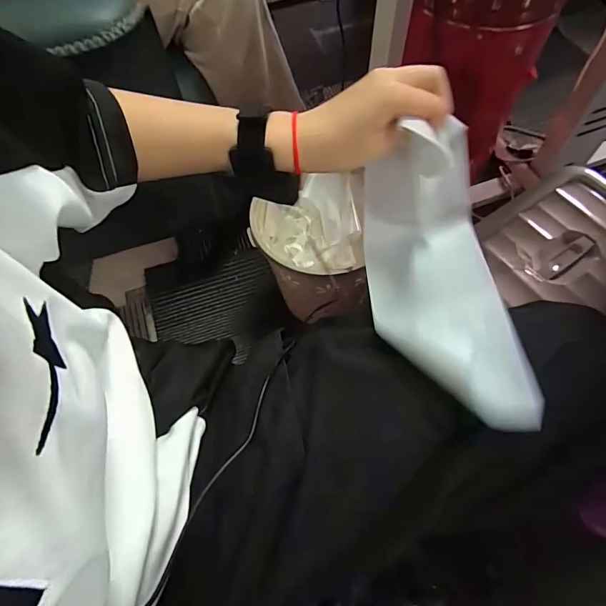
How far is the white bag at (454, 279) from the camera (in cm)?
30.7
